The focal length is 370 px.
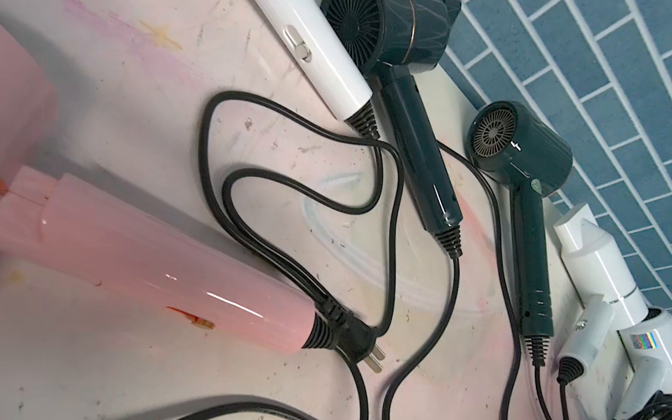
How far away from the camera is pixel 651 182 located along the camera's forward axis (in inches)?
19.98

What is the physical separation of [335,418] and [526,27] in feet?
1.366

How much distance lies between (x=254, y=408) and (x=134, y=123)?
14.9 centimetres

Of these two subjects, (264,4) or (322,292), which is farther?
(264,4)

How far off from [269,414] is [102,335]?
3.45 inches

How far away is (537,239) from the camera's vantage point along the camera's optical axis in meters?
0.384

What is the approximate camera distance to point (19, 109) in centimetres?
12.9

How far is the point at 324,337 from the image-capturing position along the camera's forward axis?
7.96 inches

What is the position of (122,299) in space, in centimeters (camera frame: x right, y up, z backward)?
(-9.6, -3.8, -16.8)

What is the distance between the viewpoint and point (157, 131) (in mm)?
206

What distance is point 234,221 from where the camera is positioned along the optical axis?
0.691 ft

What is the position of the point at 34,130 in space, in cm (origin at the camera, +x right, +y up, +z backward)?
(-10.5, 2.5, -13.6)

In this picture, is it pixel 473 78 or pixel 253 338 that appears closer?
pixel 253 338

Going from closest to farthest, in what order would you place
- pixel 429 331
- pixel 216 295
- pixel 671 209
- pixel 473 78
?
pixel 216 295 → pixel 429 331 → pixel 473 78 → pixel 671 209

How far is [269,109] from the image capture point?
26.0cm

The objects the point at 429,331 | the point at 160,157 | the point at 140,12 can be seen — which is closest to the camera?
the point at 160,157

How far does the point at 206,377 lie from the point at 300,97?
189 millimetres

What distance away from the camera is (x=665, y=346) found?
0.510 meters

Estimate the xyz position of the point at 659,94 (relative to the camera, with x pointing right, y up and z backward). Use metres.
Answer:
(0.370, 0.121, -0.424)

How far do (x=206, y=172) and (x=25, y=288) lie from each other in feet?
0.300

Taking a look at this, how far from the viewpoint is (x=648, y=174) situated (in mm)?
501

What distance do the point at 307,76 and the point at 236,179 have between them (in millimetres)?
103

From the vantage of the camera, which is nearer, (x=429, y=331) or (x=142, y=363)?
(x=142, y=363)
